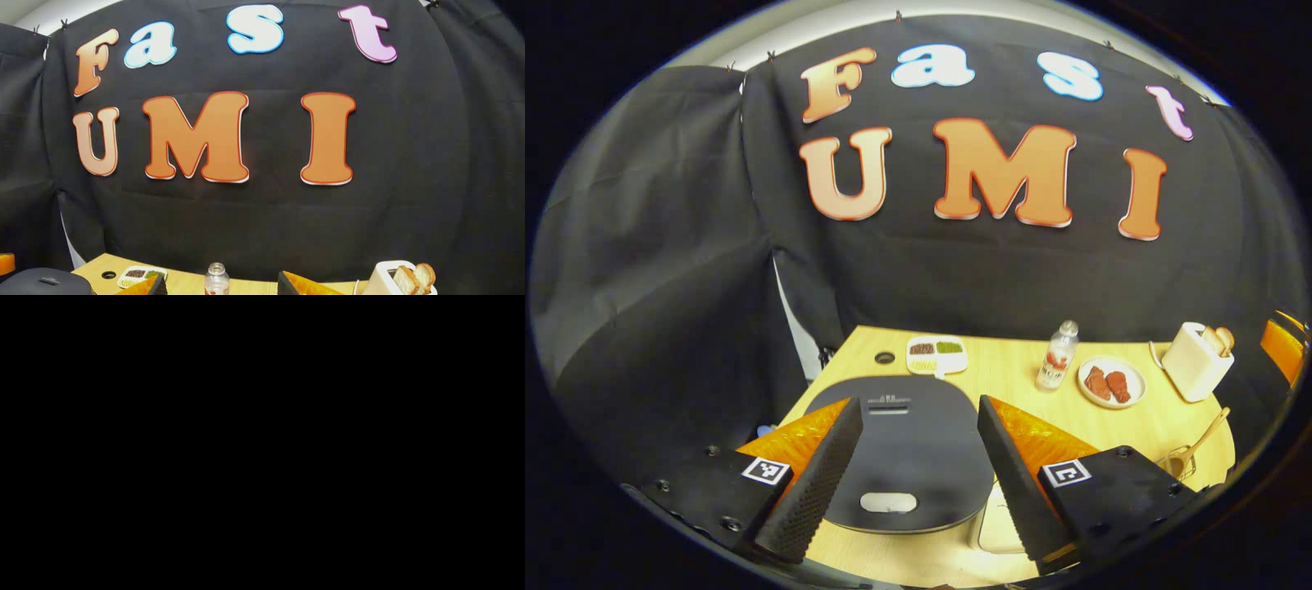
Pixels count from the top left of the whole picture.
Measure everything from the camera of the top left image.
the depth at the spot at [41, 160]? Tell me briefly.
Maybe 76.9cm.
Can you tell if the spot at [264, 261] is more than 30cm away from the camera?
Yep
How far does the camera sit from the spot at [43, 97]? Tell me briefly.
I'd estimate 75.3cm.
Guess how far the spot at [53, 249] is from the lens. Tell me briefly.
It's 75.9cm away.
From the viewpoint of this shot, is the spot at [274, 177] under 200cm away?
Yep
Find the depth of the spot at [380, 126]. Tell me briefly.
That's 66.1cm.
